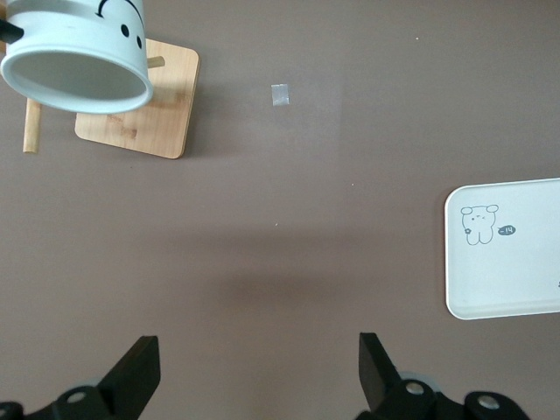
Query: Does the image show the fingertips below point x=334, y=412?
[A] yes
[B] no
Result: [B]
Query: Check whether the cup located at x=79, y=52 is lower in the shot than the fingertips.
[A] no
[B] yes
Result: [A]
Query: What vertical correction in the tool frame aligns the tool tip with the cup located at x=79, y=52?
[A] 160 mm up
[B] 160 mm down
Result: [A]
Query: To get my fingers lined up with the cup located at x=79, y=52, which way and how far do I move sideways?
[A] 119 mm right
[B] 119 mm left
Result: [B]
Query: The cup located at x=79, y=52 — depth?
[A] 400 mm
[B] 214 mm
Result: [B]
